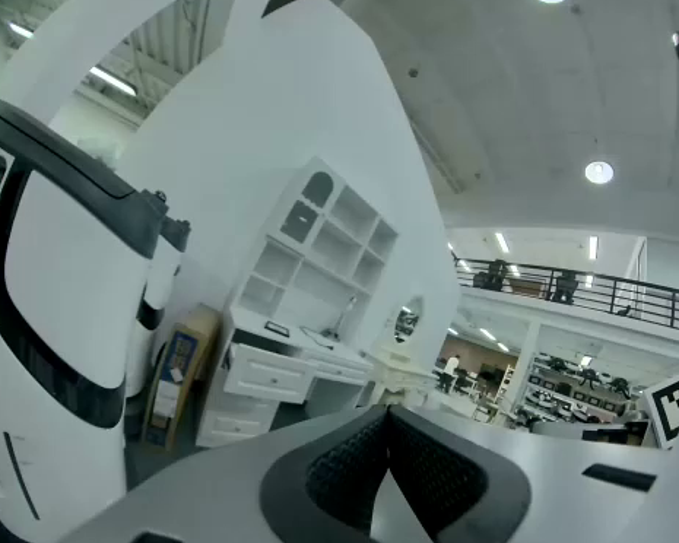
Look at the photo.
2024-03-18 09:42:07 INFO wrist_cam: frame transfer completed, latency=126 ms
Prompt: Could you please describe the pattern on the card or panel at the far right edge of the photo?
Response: Black and white, blocky marker-like pattern

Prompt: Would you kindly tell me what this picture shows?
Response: A wide-angle view from a gripper shows a white desk with shelves against a white wall, white robot-like machines on the left, and a large open workspace with a railed upper level on the right.

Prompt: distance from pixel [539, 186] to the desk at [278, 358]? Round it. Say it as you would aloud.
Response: Twenty-one feet.

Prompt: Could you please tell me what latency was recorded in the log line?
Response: The recorded latency was 126 ms.

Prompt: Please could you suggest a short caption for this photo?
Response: Gripper's view of a white desk in a large workspace

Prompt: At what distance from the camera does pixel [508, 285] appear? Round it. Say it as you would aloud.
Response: Thirteen feet.

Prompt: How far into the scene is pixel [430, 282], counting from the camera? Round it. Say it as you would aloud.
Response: Nine feet.

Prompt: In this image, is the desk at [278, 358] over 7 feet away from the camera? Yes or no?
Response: No.

